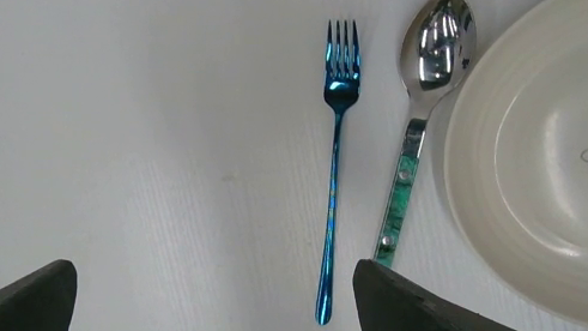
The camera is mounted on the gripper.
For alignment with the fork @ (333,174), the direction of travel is right.
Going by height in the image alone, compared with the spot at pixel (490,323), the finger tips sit higher.
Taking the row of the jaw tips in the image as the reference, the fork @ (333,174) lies above it.
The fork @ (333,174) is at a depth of 13 inches.
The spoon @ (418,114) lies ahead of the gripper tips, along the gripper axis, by 6 inches.
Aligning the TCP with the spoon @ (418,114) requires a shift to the right.
